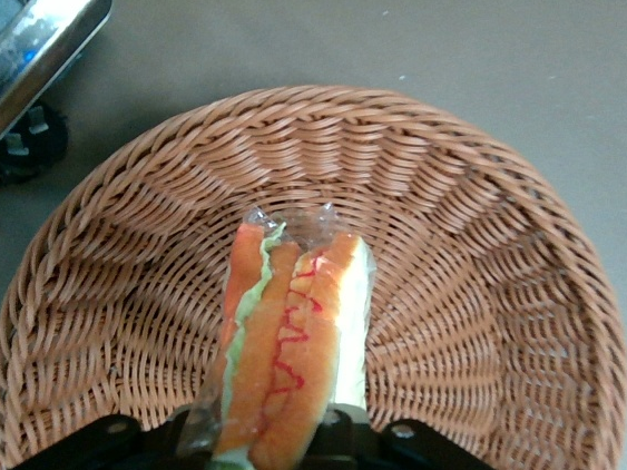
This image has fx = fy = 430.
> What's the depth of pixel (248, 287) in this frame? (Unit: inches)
5.7
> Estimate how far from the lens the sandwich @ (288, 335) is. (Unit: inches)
4.9
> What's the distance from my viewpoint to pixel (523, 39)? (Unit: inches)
9.8
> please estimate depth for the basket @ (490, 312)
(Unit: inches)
9.5
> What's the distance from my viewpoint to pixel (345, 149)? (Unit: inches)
8.3
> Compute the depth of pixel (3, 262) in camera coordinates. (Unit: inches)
9.2
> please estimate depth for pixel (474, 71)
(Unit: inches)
9.8
